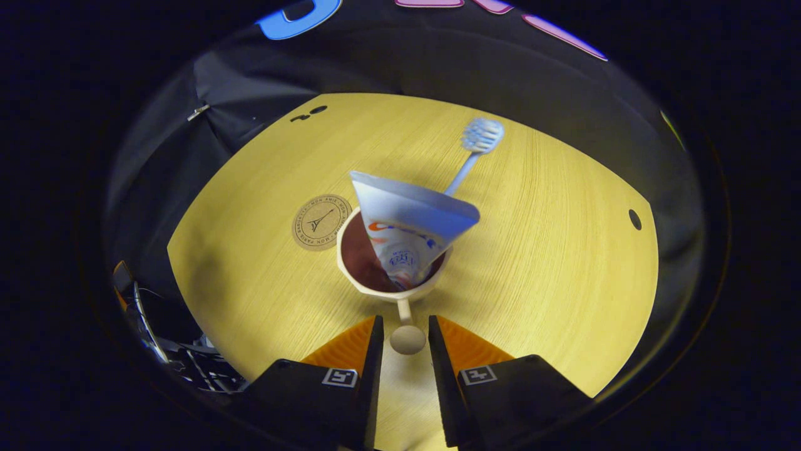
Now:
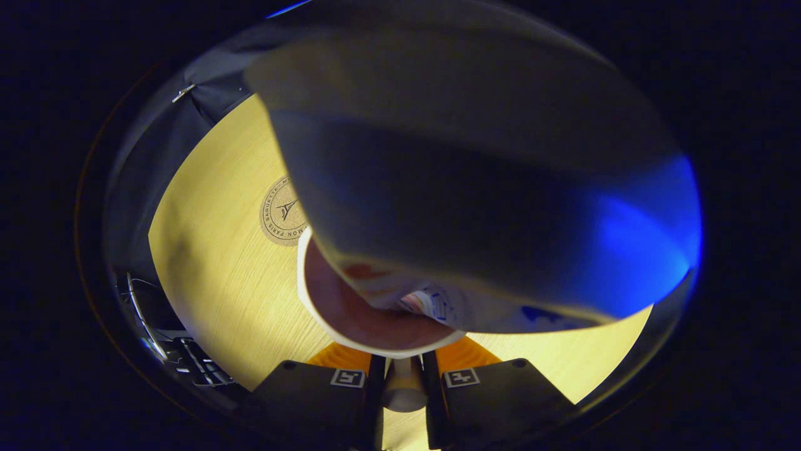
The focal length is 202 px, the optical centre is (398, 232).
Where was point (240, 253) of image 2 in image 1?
[272, 259]
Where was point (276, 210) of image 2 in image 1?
[307, 224]
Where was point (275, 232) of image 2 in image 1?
[305, 241]
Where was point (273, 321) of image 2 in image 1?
[299, 313]
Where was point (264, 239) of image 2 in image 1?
[296, 246]
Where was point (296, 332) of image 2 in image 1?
[320, 321]
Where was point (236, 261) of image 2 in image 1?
[268, 265]
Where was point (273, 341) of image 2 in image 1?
[296, 331]
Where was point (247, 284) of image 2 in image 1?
[277, 283]
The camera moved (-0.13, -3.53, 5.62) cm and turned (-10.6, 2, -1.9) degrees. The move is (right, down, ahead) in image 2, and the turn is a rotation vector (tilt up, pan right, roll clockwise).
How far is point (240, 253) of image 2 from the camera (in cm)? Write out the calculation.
Same point in image 1: (272, 259)
Lens distortion: too large to triangulate
Depth by eye: about 17.7 cm
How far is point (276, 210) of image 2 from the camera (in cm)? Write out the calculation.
Same point in image 1: (307, 224)
Lens distortion: too large to triangulate
Depth by eye: about 18.7 cm
